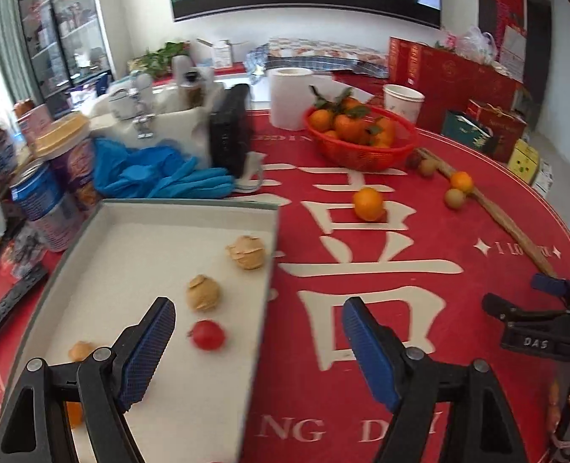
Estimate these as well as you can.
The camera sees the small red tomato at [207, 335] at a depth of 16 cm.
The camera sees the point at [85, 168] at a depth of 24 cm.
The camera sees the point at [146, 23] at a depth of 124 cm.
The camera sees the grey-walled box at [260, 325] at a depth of 17 cm.
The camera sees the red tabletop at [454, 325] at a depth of 18 cm.
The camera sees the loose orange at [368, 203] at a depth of 25 cm.
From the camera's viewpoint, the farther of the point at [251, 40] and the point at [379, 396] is the point at [251, 40].
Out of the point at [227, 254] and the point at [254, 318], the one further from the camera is the point at [227, 254].
